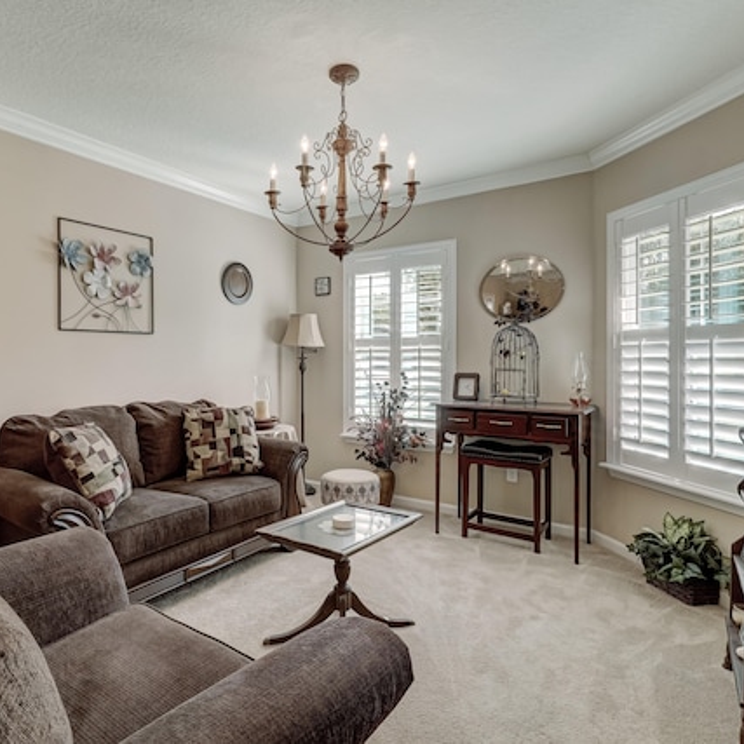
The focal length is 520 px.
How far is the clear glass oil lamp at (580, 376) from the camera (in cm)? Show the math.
Endpoints: (580, 351), (580, 406)
True span ≈ 37.6 cm
Span in the image = 406 - 351 = 55 px
Distance from the camera = focal length * true span / span in the image = 520 * 37.6 / 55 = 355.5 cm
